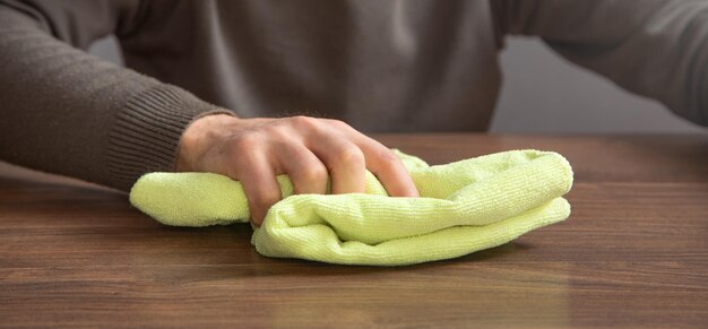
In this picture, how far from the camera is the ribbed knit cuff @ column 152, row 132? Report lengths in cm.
109.3 centimetres
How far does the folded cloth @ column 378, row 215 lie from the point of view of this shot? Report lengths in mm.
901 millimetres
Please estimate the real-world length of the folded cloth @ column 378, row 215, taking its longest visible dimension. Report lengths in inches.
10.7 inches
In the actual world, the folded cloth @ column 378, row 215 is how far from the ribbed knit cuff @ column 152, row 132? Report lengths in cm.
26.0 centimetres
